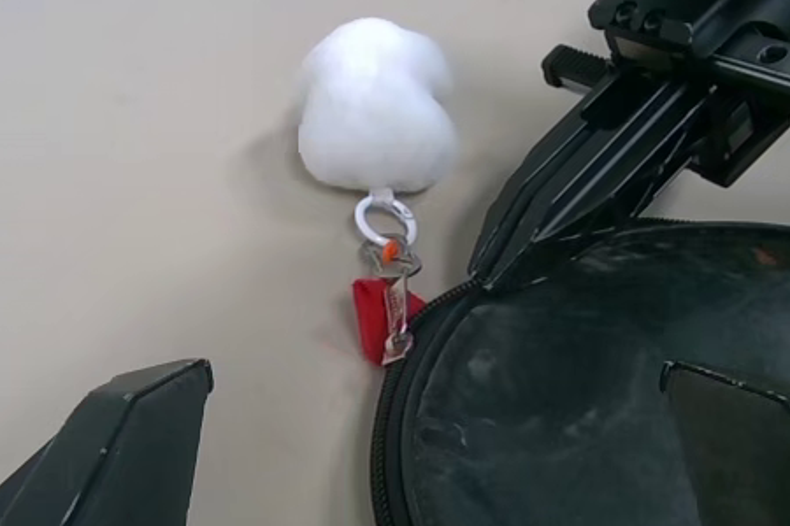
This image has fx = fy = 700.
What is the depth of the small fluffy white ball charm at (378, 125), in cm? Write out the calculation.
True span ~ 6.0 cm
Edge pixels: (375, 191), (384, 19)
Apparent span = sqrt((384 - 375)**2 + (191 - 19)**2) = 172 px
Depth = focal length * true span / apparent span = 700 * 6.0 / 172 = 24.4 cm
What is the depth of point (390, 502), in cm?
15.8
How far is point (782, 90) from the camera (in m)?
0.162
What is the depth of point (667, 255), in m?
0.198
